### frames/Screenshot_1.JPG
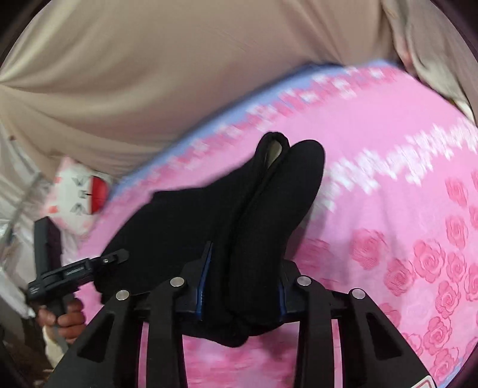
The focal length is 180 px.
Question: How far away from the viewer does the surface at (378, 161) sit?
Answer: 17.4 cm

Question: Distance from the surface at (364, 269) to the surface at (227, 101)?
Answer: 49.3 cm

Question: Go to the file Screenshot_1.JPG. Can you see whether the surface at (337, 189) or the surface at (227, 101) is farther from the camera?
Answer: The surface at (227, 101)

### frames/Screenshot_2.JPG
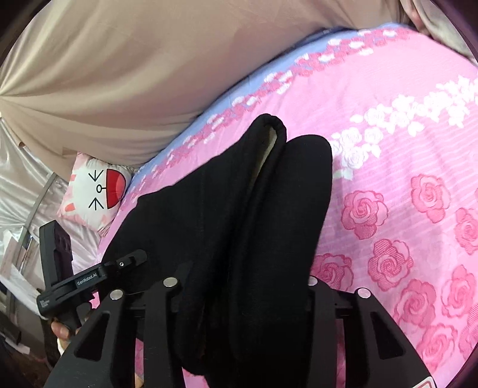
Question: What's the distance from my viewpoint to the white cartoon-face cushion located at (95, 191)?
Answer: 65.5 cm

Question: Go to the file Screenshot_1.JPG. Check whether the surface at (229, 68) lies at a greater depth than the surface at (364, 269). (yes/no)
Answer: Yes

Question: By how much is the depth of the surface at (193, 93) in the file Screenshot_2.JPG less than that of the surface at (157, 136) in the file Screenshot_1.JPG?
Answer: 9.9 cm

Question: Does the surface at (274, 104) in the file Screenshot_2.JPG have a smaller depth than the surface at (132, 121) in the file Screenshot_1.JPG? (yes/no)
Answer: Yes

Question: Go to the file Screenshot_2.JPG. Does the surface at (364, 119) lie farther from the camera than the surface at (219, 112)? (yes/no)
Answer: No

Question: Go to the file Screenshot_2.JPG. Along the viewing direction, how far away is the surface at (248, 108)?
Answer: 33.9 cm

